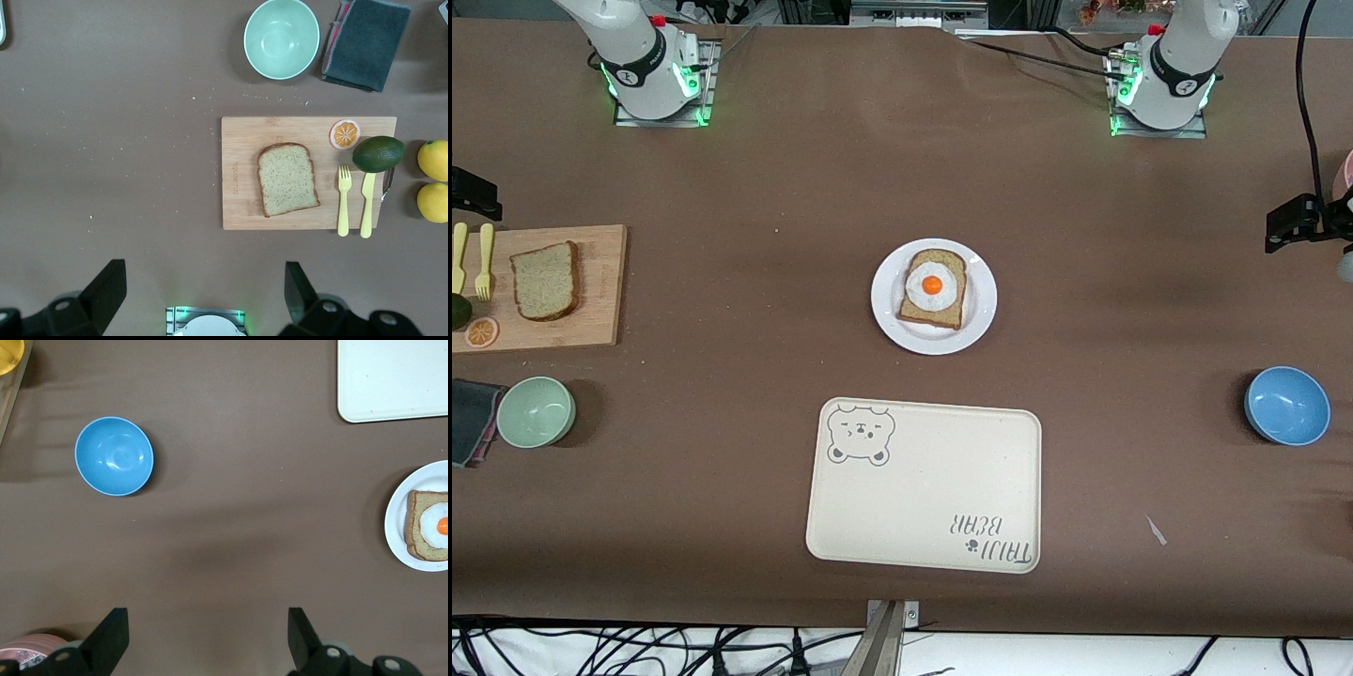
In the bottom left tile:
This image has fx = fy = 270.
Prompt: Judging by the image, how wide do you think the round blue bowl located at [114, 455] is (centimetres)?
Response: I'd estimate 13 cm.

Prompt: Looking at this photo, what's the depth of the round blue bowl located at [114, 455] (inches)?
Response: The round blue bowl located at [114, 455] sits about 20 in away.

